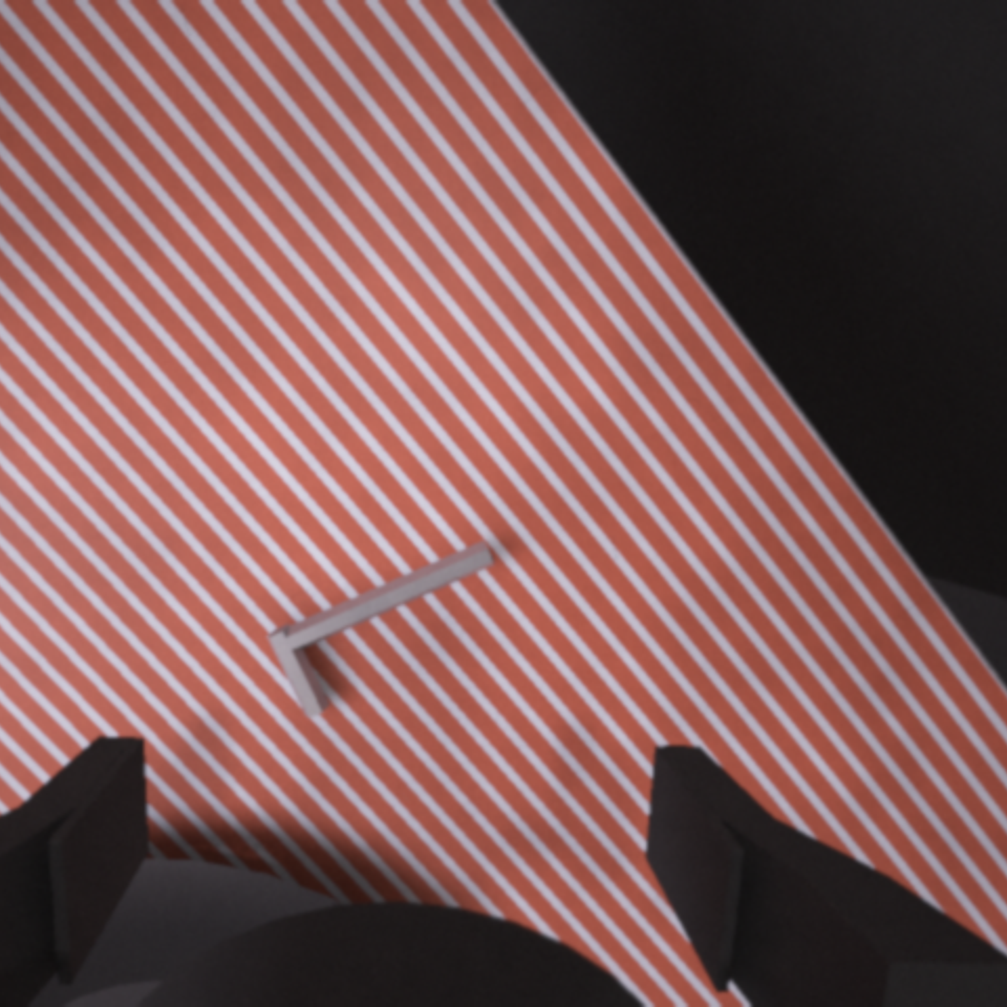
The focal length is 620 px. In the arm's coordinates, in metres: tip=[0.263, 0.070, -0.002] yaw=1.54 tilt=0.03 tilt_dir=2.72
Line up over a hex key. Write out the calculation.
Hex key: at (363, 611)
Going straight down, the gripper lands at: (400, 645)
Offset right in the image ≈ -0.011 m
Offset up in the image ≈ 0.014 m
Image right, in the arm's axes = (cos(yaw), sin(yaw)) = (cos(1.54), sin(1.54)) = (0.031, 1.000)
Image up, in the arm's axes = (-sin(yaw), cos(yaw)) = (-1.000, 0.031)
Move = offset right · image right + offset up · image up = -0.011 · (0.031, 1.000) + 0.014 · (-1.000, 0.031) = (-0.014, -0.011) m
Target = tip + move = (0.263, 0.070) + (-0.014, -0.011) = (0.249, 0.059) m
Length of the move = √((-0.014)² + (-0.011)²) = 0.018 m
Lined up before the move (within 0.02 m)? 0.018 < 0.02, so yes
